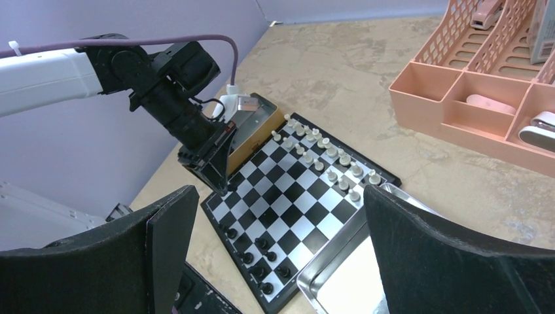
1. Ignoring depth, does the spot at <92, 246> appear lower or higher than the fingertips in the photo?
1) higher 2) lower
2
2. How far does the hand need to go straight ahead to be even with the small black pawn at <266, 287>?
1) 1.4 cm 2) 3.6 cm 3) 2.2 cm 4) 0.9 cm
2
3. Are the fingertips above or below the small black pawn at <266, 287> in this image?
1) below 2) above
2
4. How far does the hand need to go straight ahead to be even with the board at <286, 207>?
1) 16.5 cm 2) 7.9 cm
1
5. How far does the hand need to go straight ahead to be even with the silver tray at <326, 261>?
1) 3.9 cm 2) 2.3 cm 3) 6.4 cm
3
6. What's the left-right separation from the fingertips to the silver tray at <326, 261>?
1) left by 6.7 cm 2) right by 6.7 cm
2
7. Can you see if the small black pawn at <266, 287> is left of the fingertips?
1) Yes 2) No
1
